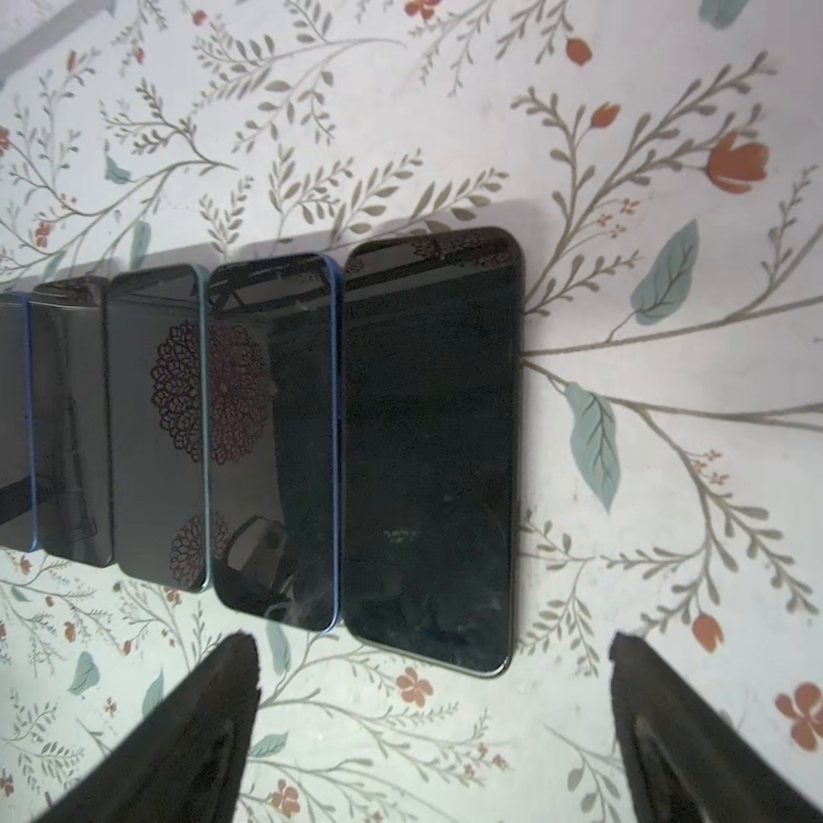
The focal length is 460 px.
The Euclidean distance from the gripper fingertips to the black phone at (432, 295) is 11.3 cm.
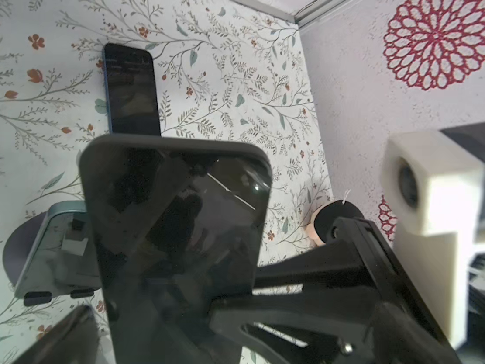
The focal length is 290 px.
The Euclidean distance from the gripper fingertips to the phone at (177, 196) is 4.6 cm.
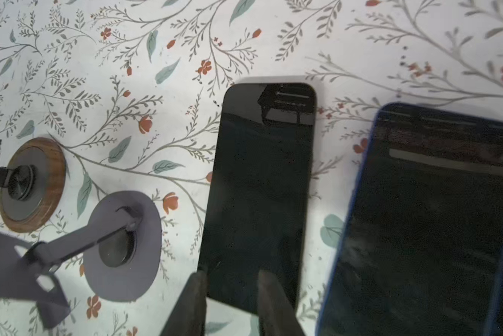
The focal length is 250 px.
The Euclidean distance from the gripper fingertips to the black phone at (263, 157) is 10.2 cm.
